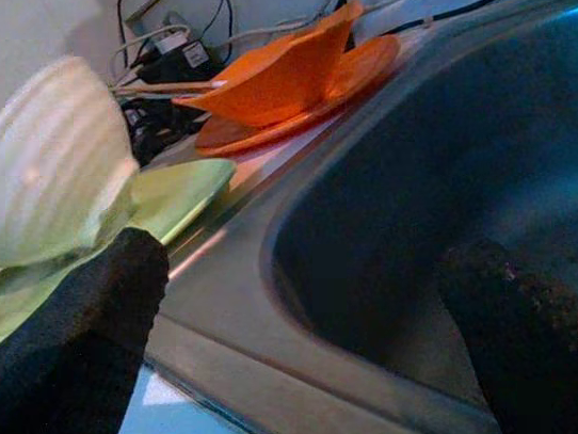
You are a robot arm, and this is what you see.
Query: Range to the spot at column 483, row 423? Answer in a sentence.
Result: The distance from the camera to the spot at column 483, row 423 is 8.9cm.
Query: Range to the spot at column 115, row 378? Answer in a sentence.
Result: The distance from the camera to the spot at column 115, row 378 is 7.2cm.
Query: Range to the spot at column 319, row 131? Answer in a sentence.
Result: The distance from the camera to the spot at column 319, row 131 is 33.6cm.
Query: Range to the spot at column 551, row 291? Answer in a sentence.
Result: The distance from the camera to the spot at column 551, row 291 is 7.4cm.
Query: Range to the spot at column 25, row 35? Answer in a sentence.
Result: The distance from the camera to the spot at column 25, row 35 is 72.3cm.
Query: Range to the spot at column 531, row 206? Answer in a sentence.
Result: The distance from the camera to the spot at column 531, row 206 is 37.2cm.
